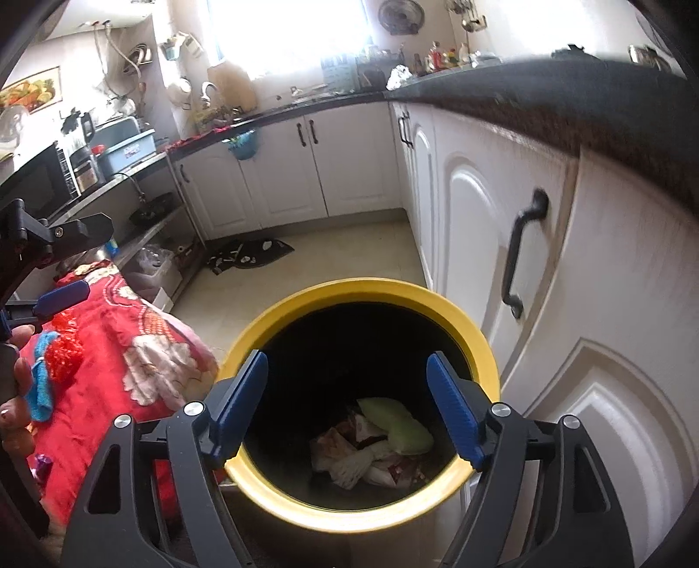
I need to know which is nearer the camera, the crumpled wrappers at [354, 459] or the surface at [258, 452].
The surface at [258, 452]

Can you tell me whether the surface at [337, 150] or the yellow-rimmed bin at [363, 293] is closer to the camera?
The yellow-rimmed bin at [363, 293]

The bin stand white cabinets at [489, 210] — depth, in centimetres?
26.2 centimeters

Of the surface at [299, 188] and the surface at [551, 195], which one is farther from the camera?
The surface at [299, 188]

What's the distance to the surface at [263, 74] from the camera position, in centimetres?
134.3 centimeters

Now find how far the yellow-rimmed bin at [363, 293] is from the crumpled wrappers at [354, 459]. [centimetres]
25.2 centimeters

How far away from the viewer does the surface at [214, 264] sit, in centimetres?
149.4 centimeters

